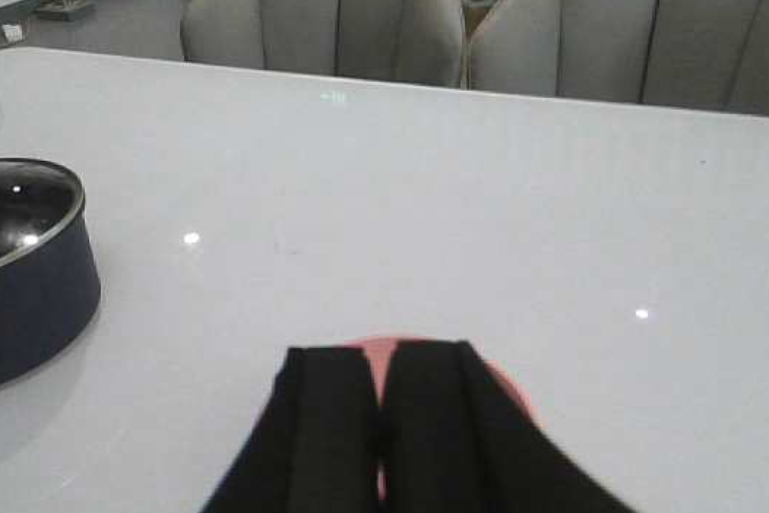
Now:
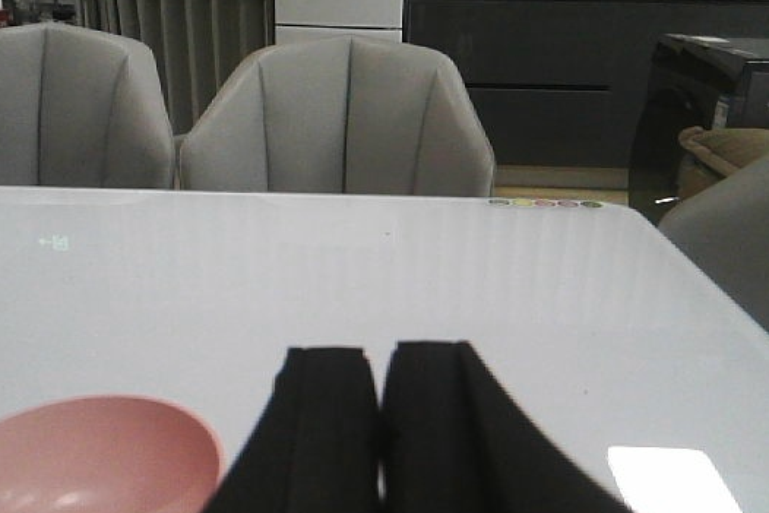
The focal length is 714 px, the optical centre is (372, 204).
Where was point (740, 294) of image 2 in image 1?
out of view
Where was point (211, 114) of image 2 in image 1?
[504, 2]
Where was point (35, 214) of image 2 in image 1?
[339, 107]
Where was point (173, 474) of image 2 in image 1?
hidden
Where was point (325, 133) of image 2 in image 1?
[628, 24]
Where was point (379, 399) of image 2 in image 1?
on the gripper
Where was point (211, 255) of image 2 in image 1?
[504, 170]
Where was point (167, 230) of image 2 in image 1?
[459, 136]
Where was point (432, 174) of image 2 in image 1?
[755, 80]
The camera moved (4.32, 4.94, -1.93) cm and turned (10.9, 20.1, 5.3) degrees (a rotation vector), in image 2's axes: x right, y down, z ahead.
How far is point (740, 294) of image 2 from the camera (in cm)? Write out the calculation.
Same point in image 1: out of view, so can't triangulate
Depth by eye ≈ 73.6 cm
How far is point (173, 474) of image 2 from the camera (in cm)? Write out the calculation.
Same point in image 1: hidden, so can't triangulate
Depth by eye ≈ 34.7 cm
